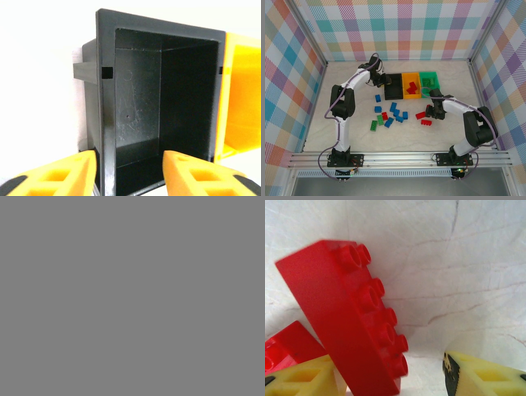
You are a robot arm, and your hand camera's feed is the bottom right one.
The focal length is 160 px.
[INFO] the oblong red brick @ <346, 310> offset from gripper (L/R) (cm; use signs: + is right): -2
